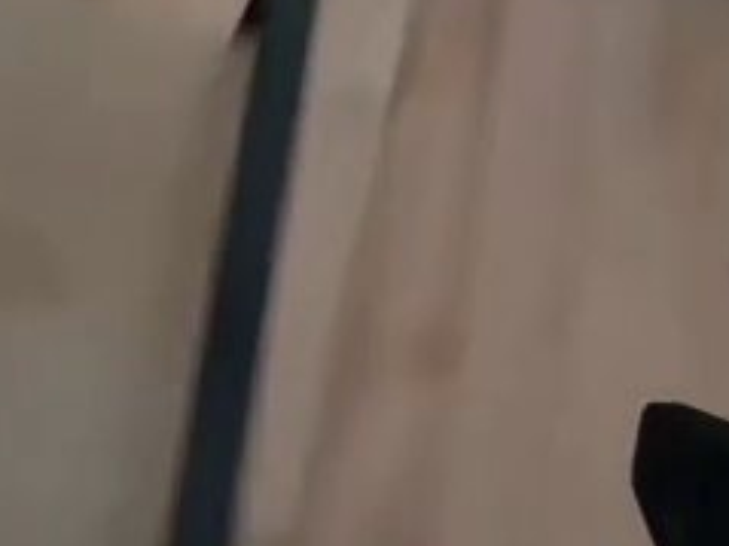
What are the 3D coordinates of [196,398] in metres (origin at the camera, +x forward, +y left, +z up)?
(0.156, 0.027, -0.020)

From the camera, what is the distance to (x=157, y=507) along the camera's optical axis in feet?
0.590

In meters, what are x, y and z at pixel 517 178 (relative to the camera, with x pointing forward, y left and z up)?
(0.436, -0.063, 0.040)

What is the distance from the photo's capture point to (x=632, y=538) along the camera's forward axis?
0.386 m

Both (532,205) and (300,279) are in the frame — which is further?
(532,205)

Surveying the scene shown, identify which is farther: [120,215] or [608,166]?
[608,166]

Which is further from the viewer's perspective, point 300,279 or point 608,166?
point 608,166

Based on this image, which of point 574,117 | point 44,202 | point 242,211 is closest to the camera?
point 242,211

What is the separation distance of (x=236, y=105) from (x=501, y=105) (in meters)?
0.246

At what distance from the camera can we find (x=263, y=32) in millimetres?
187

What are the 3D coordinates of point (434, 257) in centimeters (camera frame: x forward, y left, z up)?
(40.4, -2.6, 0.6)

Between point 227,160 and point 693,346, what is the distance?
280mm

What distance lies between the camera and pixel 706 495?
101 millimetres

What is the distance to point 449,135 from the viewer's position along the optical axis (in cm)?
43.1

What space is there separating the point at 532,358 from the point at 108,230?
9.36 inches

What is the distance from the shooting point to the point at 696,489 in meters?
0.102

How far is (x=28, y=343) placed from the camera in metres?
0.182

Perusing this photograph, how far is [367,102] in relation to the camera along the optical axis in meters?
0.422

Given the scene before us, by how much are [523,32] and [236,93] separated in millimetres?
278

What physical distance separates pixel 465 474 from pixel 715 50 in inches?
10.70

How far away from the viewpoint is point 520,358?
399 mm

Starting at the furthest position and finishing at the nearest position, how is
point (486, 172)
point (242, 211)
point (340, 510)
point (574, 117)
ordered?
point (574, 117), point (486, 172), point (340, 510), point (242, 211)

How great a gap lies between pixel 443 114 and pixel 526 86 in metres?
0.048
